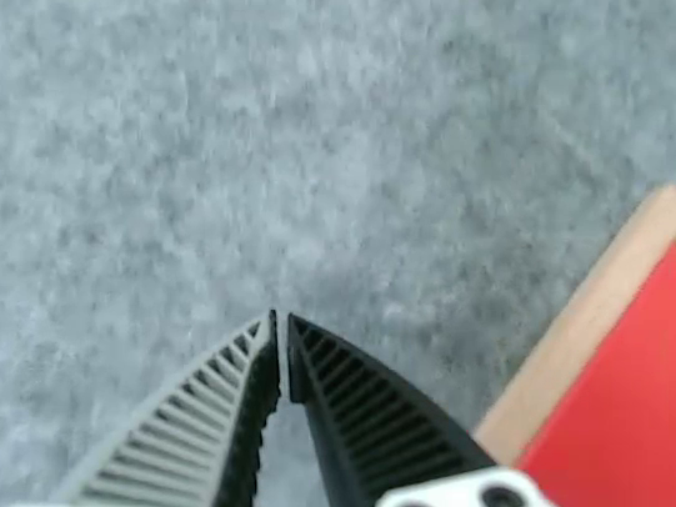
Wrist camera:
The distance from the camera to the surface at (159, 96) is 16 centimeters.
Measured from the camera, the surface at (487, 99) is 16 centimeters away.
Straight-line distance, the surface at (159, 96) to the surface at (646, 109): 14 centimeters.
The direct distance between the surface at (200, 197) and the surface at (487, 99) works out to 9 centimeters.
